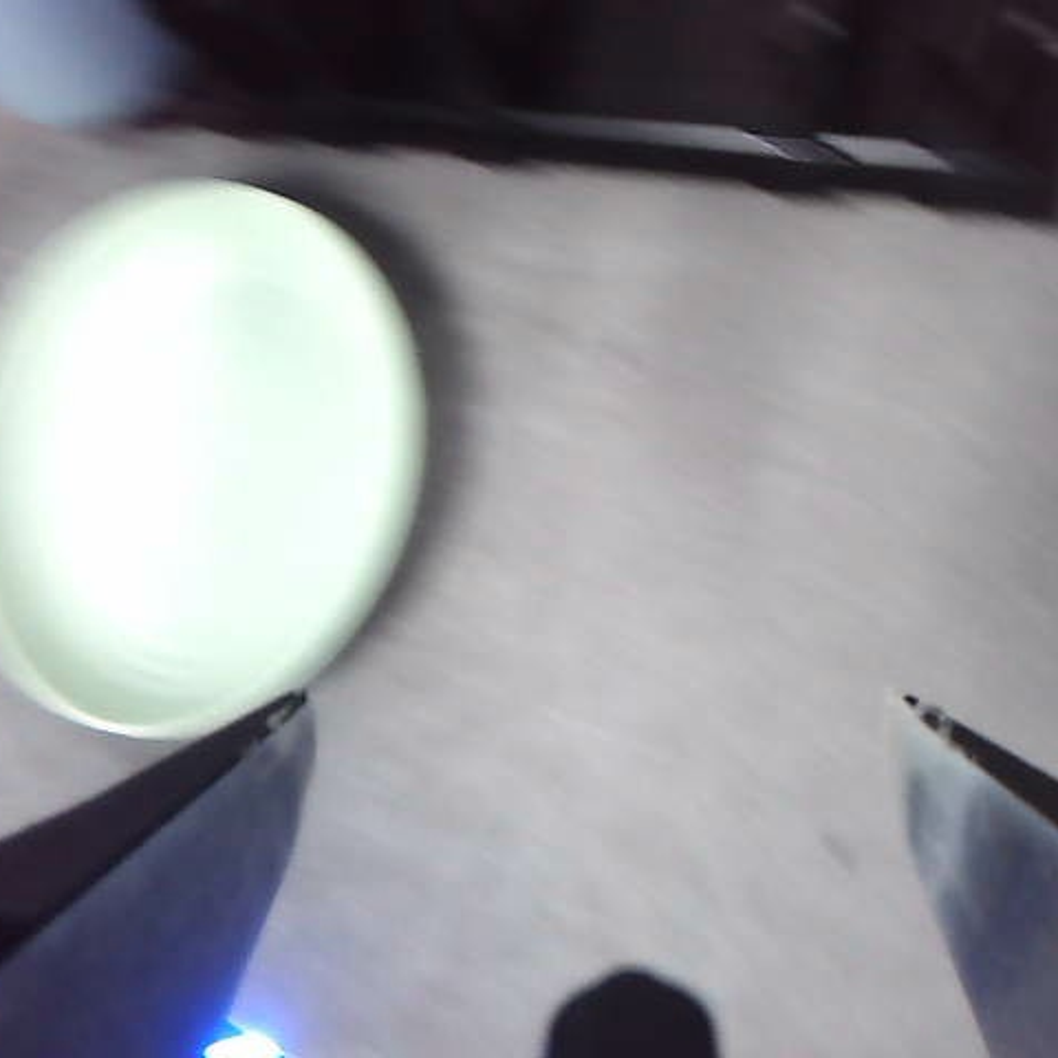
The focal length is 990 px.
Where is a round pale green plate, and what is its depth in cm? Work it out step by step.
Location: (188, 472)
Opposite edges: (138, 736), (238, 185)
Apparent span = √((238 − 138)² + (736 − 185)²) = 560 px
Actual span ≈ 19.9 cm
Distance from the camera = focal length × actual span ÷ apparent span = 990 × 19.9 ÷ 560 = 35.2 cm
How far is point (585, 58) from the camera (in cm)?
34.4
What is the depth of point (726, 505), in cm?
31.0
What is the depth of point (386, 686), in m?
0.341
